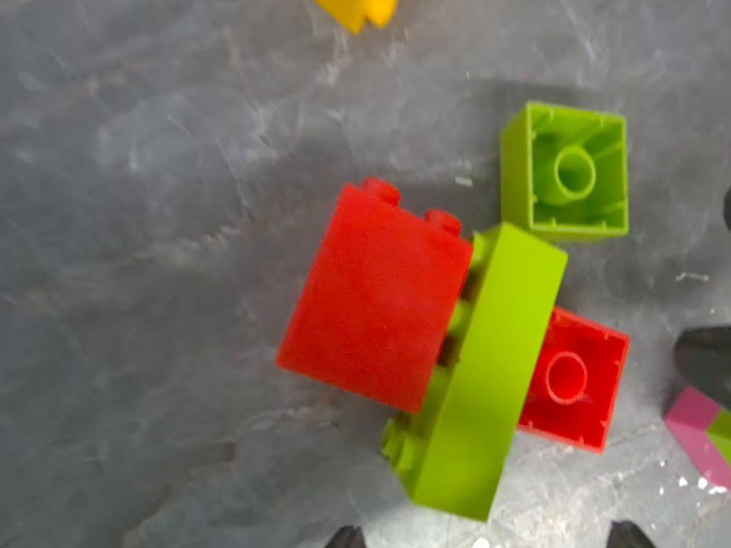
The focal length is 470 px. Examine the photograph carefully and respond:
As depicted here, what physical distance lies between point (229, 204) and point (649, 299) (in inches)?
5.25

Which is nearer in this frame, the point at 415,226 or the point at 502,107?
the point at 415,226

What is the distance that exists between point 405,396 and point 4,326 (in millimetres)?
89

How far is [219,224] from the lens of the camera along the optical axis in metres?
0.13

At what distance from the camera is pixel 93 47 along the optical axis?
13.2 centimetres

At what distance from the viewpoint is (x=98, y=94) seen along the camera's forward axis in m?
0.13

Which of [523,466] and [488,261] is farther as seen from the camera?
[523,466]

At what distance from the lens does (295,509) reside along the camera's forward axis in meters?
0.13

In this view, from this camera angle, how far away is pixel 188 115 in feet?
0.44

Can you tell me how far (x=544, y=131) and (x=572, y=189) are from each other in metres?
0.02

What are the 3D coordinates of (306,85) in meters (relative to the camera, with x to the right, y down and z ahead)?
(-0.014, -0.048, 0.137)

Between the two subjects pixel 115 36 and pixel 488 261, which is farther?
pixel 115 36

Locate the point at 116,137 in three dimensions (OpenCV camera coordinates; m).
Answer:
(-0.056, -0.030, 0.132)

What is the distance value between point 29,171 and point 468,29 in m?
0.12

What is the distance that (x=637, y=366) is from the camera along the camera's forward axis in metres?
0.14

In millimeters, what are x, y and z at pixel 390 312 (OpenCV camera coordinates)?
(6, 8, 105)

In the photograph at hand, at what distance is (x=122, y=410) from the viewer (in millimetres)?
128

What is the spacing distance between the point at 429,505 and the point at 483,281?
0.05 m

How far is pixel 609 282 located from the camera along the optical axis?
0.14m

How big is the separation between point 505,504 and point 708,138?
0.14 metres

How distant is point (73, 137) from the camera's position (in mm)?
131
